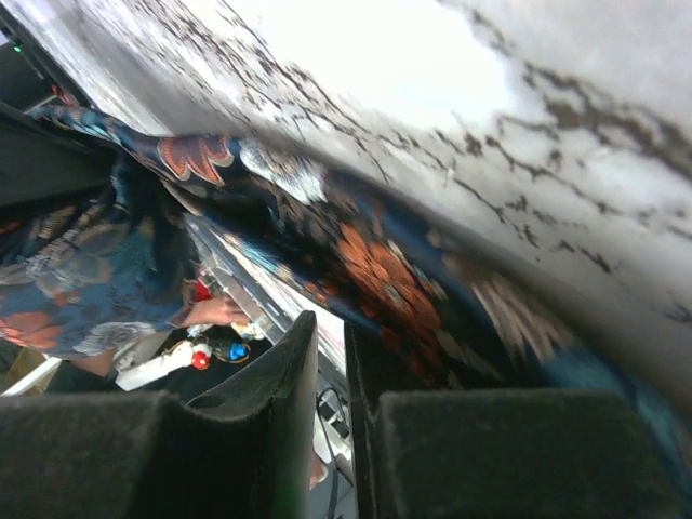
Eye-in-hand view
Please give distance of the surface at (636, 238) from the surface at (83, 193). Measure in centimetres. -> roughly 15.4 centimetres
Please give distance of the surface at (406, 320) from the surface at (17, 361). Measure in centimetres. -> roughly 265.4 centimetres
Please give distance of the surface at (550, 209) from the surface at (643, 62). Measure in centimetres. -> roughly 1.9 centimetres
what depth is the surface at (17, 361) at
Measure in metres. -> Maybe 2.096 metres.
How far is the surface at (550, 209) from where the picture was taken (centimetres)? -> The depth is 4.7 centimetres.
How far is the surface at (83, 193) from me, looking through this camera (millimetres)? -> 140 millimetres, roughly.
